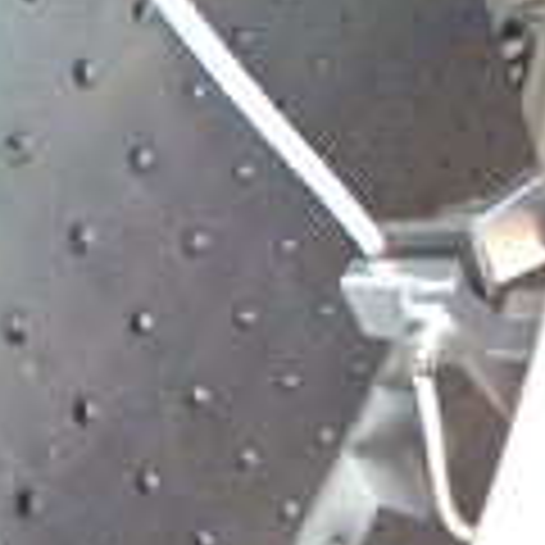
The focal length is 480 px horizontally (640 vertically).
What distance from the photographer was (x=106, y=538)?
112 mm

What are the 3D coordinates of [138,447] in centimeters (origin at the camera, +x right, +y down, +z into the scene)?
(-3.4, 3.4, 11.8)

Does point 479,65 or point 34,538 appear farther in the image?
point 479,65

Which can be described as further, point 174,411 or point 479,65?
point 479,65

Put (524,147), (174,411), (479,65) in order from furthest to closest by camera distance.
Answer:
(524,147) → (479,65) → (174,411)

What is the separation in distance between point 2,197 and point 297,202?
88 mm

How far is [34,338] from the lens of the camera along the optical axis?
0.103 metres

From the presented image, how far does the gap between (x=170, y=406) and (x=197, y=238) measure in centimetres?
3.5

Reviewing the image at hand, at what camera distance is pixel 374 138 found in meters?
0.176

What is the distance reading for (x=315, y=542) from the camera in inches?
5.96

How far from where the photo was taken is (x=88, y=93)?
0.368ft

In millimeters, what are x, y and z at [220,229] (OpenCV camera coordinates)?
(-15, -9, 135)

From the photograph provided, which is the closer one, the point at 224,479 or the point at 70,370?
the point at 70,370

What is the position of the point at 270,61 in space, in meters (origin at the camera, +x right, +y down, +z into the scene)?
(-0.001, -0.050, 0.147)

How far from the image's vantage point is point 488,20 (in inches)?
9.57

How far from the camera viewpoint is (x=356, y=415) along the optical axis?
6.57 inches

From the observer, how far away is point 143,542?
11.8 cm

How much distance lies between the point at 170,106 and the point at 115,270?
37 millimetres

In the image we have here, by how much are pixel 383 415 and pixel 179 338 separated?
0.273 ft

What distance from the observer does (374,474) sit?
157 mm

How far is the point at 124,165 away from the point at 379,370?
0.350ft

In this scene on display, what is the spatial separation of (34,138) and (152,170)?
31mm

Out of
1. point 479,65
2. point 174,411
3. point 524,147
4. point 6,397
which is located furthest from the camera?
point 524,147
